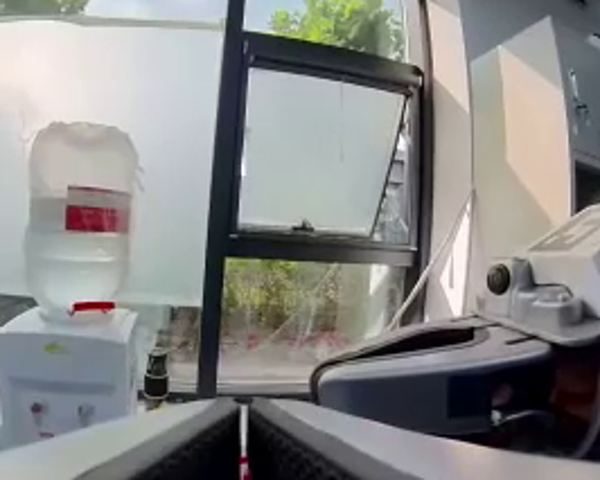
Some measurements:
If you stretched a string from the spot at pixel (404, 203) straight to the spot at pixel (204, 210), how long would it be? A rough figure will do. The spot at pixel (404, 203) and the spot at pixel (204, 210) are 0.9 m apart.
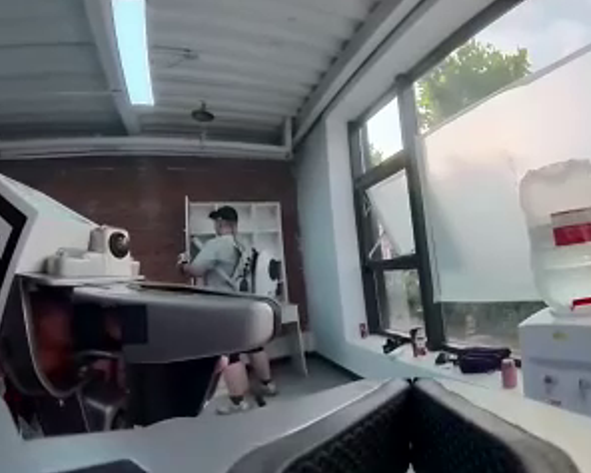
If you stretched a string from the spot at pixel (164, 406) straight to the spot at pixel (358, 8), how long would it be? A rough figure will do. The spot at pixel (164, 406) and the spot at pixel (358, 8) are 2.5 m apart.
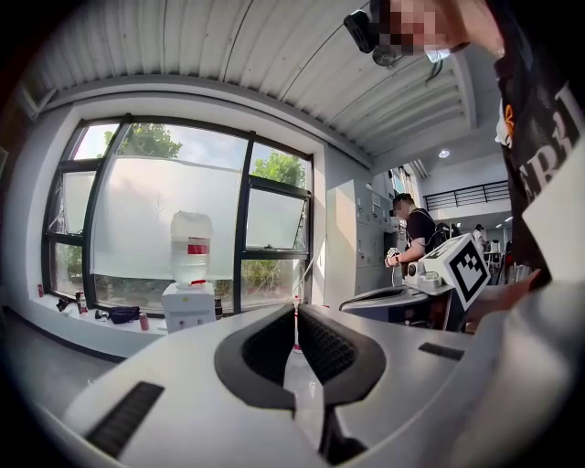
If you stretched a string from the spot at pixel (322, 295) straight to the spot at pixel (371, 195), how long would it be? A rough figure will do. The spot at pixel (322, 295) and the spot at pixel (371, 195) are 1.4 m apart.
